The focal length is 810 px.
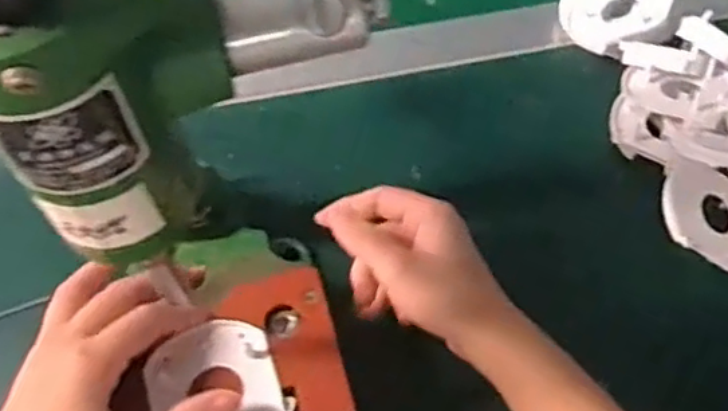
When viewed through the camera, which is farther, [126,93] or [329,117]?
[329,117]

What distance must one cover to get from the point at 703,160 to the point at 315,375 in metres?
0.269

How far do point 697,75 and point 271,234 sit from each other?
28.2cm

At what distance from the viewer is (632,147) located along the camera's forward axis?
1.634 ft

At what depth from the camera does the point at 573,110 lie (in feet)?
1.737

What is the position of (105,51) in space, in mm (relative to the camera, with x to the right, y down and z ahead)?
(-62, -37, 206)

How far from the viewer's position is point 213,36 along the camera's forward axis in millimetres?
238

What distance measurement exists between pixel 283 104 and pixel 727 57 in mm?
287

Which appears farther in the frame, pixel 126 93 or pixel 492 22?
pixel 492 22

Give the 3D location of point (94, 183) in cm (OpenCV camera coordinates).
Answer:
(-7.4, -0.6, 23.3)

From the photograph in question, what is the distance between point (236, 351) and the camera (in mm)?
383

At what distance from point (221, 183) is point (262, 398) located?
139 millimetres

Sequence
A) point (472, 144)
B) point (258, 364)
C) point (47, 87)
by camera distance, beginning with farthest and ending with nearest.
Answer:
point (472, 144) → point (258, 364) → point (47, 87)

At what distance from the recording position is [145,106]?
228 millimetres

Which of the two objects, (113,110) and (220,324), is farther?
(220,324)

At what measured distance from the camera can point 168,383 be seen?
375mm

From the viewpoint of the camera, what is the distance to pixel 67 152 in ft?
0.724

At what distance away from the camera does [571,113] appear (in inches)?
20.86

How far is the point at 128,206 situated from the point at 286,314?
159 millimetres

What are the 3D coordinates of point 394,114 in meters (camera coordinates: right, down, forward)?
(0.022, -0.061, 0.554)

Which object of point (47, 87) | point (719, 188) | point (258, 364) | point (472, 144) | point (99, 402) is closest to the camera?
point (47, 87)

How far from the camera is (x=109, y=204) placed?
250mm

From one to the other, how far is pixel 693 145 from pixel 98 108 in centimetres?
37.2
